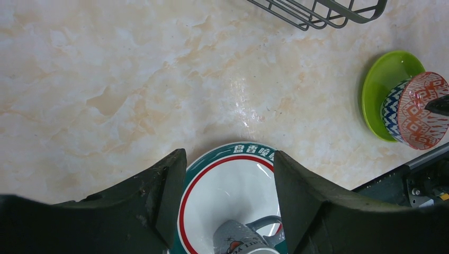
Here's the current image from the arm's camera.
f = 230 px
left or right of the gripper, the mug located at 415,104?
right

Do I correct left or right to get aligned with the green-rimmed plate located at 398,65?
right

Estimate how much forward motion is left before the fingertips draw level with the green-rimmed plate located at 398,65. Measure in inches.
9.7 inches

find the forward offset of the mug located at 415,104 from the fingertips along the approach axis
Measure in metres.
0.161 metres

